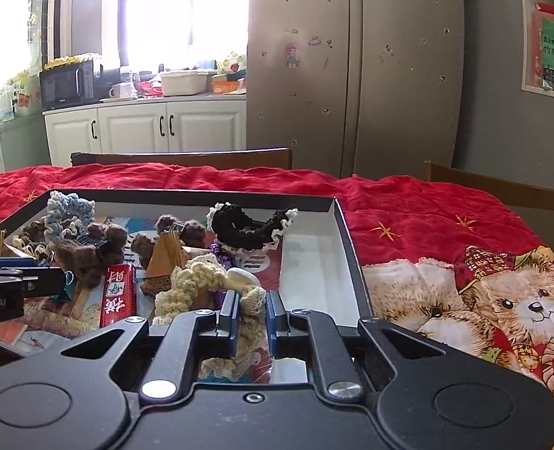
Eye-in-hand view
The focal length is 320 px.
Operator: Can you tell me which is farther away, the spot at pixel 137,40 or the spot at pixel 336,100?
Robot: the spot at pixel 137,40
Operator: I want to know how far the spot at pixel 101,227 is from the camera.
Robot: 23.3 cm
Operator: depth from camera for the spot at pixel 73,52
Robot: 166.6 cm
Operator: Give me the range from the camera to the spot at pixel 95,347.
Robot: 6.9 cm
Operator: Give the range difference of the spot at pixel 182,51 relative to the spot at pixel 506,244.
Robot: 150.6 cm
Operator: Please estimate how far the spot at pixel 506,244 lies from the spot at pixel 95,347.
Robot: 37.7 cm
